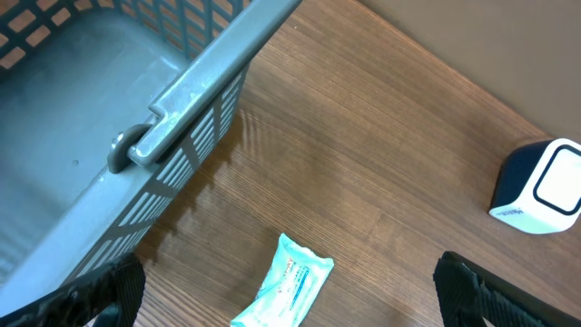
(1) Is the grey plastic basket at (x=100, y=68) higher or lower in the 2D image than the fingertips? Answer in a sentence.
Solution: In the 2D image, the grey plastic basket at (x=100, y=68) appears higher than the fingertips.
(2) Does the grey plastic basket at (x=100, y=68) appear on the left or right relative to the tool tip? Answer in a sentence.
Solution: Horizontally, the grey plastic basket at (x=100, y=68) is offset from the gripper to the left.
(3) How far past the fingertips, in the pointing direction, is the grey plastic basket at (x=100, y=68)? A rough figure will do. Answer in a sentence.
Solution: The fingertips would draw even with the grey plastic basket at (x=100, y=68) after a forward move of 30 cm.
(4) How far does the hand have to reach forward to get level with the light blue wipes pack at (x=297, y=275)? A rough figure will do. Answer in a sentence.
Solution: Depth-wise, along the approach, the light blue wipes pack at (x=297, y=275) lies in front of the fingers by 19 cm.
